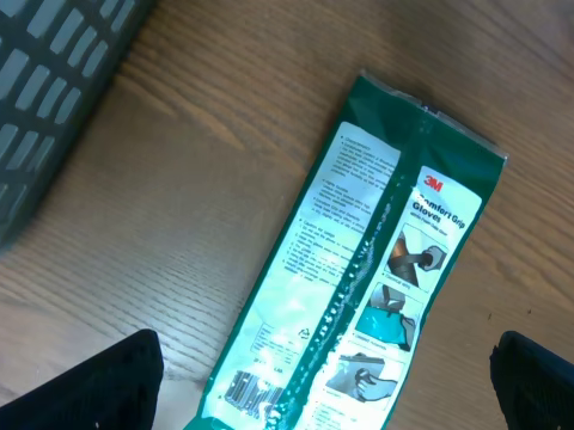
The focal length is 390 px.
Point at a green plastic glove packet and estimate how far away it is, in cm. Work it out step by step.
Pixel: (310, 374)
Opposite edges: (273, 250), (423, 323)
Size in pixels = sqrt((423 - 273)^2 + (323 - 250)^2) = 167 px
Physical size ≈ 13.0 cm
Depth = focal length * physical size / size in pixels = 390 * 13.0 / 167 = 30.4 cm
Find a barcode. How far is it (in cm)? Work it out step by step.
Pixel: (254, 394)
Opposite edges: (231, 385), (273, 405)
Size in pixels = sqrt((273 - 231)^2 + (405 - 385)^2) = 47 px
Physical size ≈ 3.4 cm
Depth = focal length * physical size / size in pixels = 390 * 3.4 / 47 = 28.2 cm
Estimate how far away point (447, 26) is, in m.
0.342
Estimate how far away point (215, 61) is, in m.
0.317
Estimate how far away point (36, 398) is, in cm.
6.3
